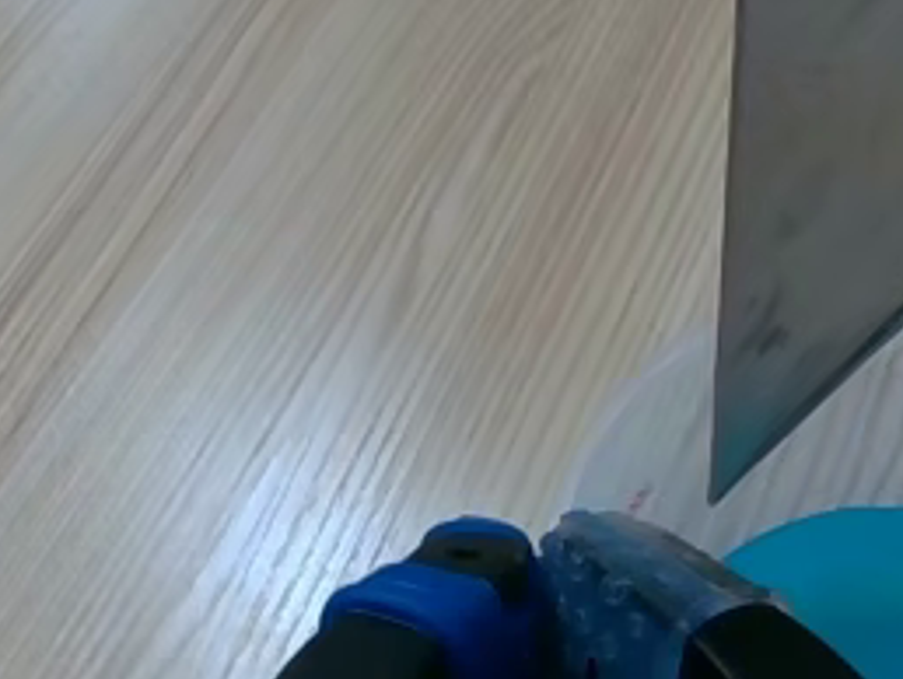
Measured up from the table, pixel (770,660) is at 159 mm.
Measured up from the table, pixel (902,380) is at 63 mm.
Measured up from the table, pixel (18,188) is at 0 mm.
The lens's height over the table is 246 mm.
